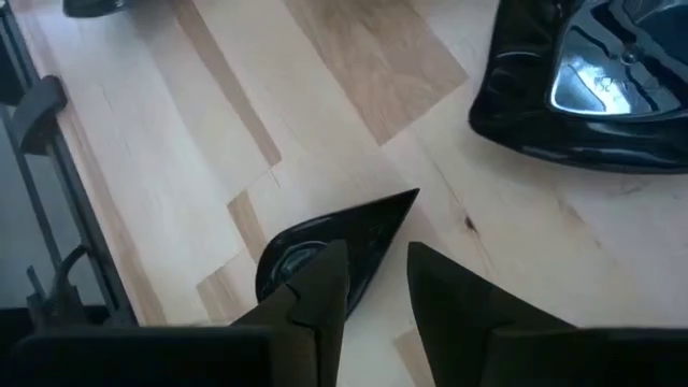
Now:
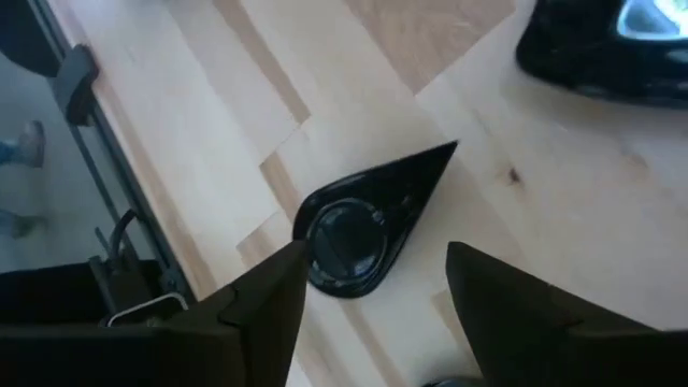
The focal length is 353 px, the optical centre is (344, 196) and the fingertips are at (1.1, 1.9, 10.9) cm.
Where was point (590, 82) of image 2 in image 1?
[531, 144]
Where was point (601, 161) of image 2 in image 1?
[543, 213]
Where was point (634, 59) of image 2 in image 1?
[563, 127]
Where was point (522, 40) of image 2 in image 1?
[474, 105]
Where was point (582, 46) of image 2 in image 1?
[523, 114]
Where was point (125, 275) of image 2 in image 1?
[66, 315]
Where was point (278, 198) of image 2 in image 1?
[244, 238]
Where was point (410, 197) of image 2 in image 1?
[374, 241]
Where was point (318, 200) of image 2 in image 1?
[285, 240]
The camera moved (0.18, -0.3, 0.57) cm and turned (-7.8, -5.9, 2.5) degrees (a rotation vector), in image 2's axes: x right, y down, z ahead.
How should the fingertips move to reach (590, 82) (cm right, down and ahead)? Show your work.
Same point in image 1: (531, 144)
Lens distortion: small
With the camera's turn undone = (531, 144) rotated by (7.8, 5.9, -2.5) degrees = (584, 79)
Disparity in x = 584 - 590 = -6 px, too small to triangulate
Depth by eye ≈ 10.0 cm
Right of the camera ≈ 7.1 cm
Down from the camera ≈ -3.3 cm
Offset = (right, down, depth) - fingertips = (7.1, -3.3, 10.0) - (1.1, 1.9, 10.9) = (6.0, -5.2, -0.9) cm
Between the fingers? no
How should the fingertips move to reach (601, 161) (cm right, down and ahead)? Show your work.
Same point in image 1: (543, 213)
Lens distortion: small
With the camera's turn undone = (543, 213) rotated by (7.8, 5.9, -2.5) degrees = (595, 154)
Disparity in y = 154 - 161 = -7 px, too small to triangulate
Depth by eye ≈ 11.9 cm
Right of the camera = (x - centre x) · depth / focal length = (601 - 344) · 11.9 / 353 = 8.7 cm
Down from the camera = (y - centre y) · depth / focal length = (161 - 196) · 11.9 / 353 = -1.2 cm
Offset = (right, down, depth) - fingertips = (8.7, -1.2, 11.9) - (1.1, 1.9, 10.9) = (7.6, -3.1, 1.0) cm
Between the fingers? no
